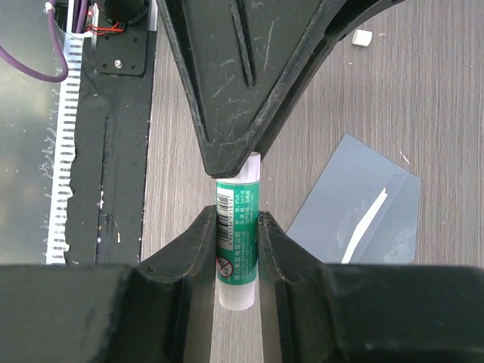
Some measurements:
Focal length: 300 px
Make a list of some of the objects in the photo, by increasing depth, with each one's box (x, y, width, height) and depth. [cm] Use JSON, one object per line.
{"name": "small white cap", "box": [217, 152, 44, 33], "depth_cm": 12.5}
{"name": "small white cap", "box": [217, 279, 40, 32], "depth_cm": 13.7}
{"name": "gray paper envelope", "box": [287, 135, 133, 129], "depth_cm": 42.8}

